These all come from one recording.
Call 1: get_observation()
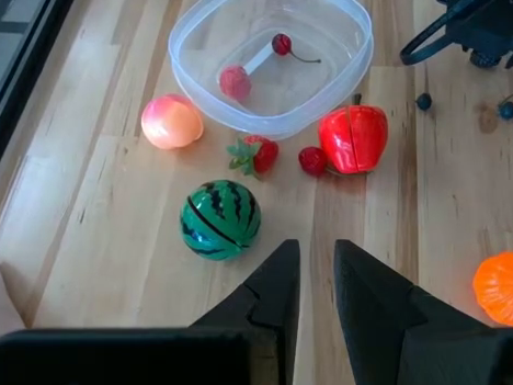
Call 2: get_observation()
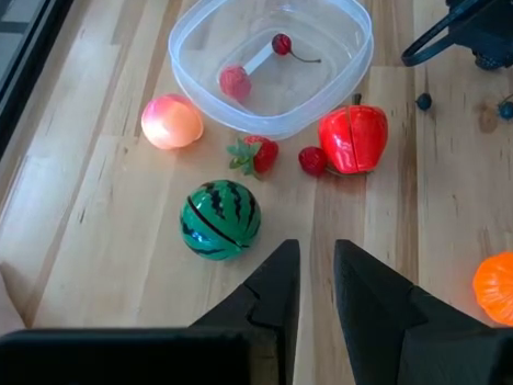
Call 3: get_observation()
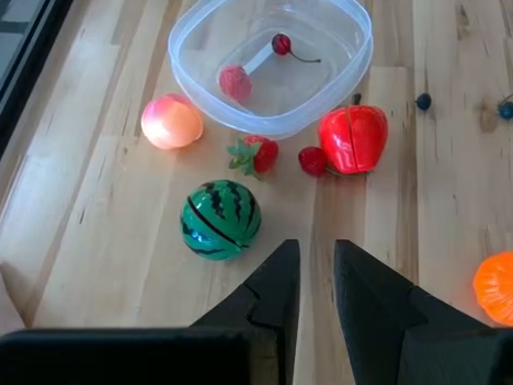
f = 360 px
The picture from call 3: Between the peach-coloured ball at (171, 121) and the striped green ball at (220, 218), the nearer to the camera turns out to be the striped green ball.
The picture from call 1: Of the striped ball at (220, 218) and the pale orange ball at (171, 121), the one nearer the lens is the striped ball.
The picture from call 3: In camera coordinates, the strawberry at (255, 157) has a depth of 31 cm.
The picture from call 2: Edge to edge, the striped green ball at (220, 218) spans 6 cm.
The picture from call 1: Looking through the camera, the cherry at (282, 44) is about 36 cm away.
